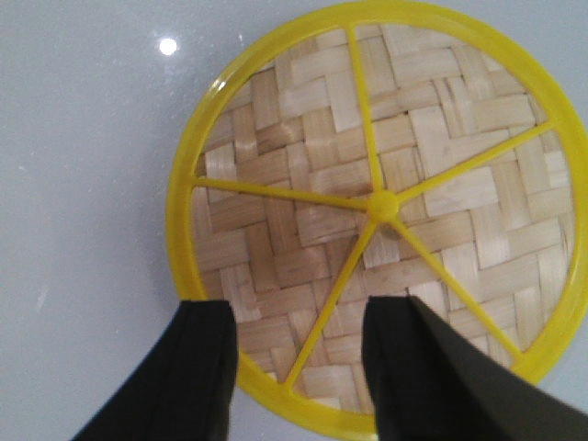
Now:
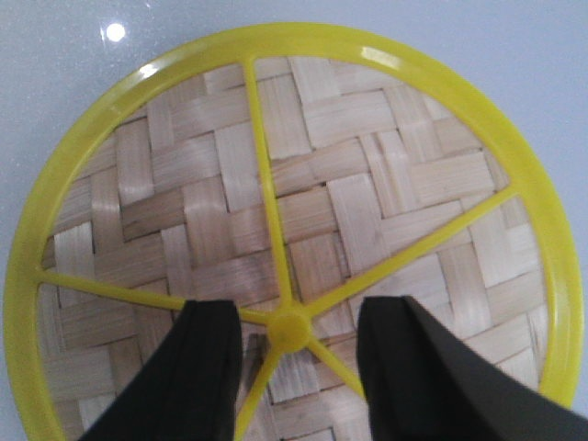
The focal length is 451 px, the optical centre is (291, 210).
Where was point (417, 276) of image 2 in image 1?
[475, 181]
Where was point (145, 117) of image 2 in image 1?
[273, 68]
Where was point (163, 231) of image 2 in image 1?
[287, 146]
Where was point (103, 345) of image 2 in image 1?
[240, 228]
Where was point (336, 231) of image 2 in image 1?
[415, 146]
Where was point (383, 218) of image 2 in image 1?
[450, 138]
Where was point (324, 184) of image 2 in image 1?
[407, 112]
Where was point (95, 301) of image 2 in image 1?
[236, 196]
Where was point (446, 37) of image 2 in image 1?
[498, 13]
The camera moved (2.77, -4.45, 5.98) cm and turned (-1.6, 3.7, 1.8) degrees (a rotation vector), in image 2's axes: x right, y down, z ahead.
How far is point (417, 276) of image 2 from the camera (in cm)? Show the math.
In image 1: (475, 181)
Lens distortion: small
Corrected for the turn = (475, 181) rotated by (1.6, -3.7, -1.8) degrees = (441, 164)
Shift in y = 164 - 276 = -112 px
Pixels from centre = 164 - 210 = -46 px
Depth = (focal length * move down - pixels from centre * move ahead) / shift = (451 * (-4.45) - (-46) * 5.98) / (-112) = (-2006.95 - (-275.08)) / (-112) = -1731.87 / (-112) = 15.5 cm
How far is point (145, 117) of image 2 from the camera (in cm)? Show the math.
In image 1: (273, 68)
Lens distortion: small
Corrected for the turn = (273, 68) rotated by (1.6, -3.7, -1.8) degrees = (239, 54)
Shift in x = 239 - 145 = 94 px
Pixels from centre = 239 - 291 = -52 px
Depth = (focal length * move right - pixels from centre * move ahead) / shift = (451 * 2.77 - (-52) * 5.98) / 94 = (1249.27 - (-310.96)) / 94 = 1560.23 / 94 = 16.6 cm
